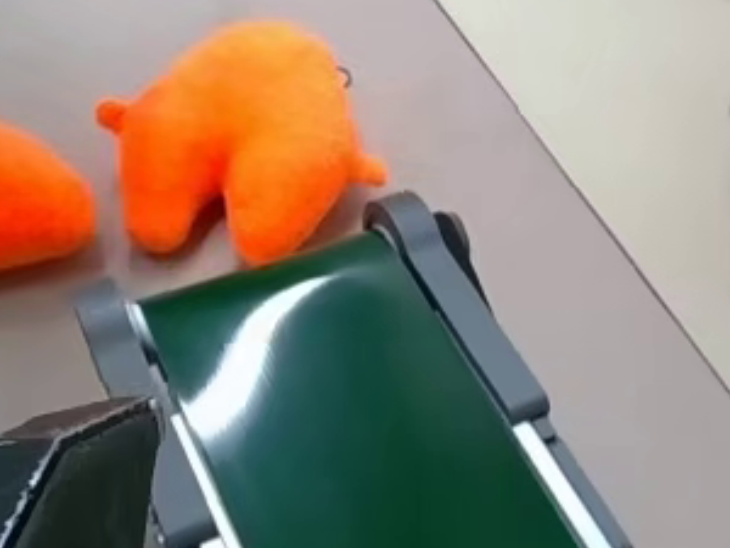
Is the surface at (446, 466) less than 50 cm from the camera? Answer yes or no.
Yes.
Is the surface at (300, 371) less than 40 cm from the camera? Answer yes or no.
Yes.
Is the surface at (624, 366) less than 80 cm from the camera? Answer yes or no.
Yes.
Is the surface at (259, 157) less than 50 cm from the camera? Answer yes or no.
Yes.
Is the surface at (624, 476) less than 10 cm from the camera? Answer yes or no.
No.
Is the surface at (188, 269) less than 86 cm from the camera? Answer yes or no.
Yes.
